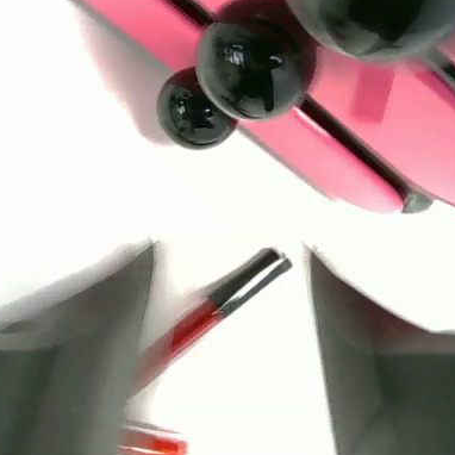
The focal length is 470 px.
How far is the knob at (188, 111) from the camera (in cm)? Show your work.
Physical size ≈ 2.8 cm
Edges: (165, 83), (215, 145)
Apparent size = sqrt((215 - 165)^2 + (145 - 83)^2) = 80 px
Depth = focal length * physical size / apparent size = 470 * 2.8 / 80 = 16.4 cm
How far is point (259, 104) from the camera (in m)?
0.114
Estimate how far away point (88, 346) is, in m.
0.073
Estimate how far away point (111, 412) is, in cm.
8.6
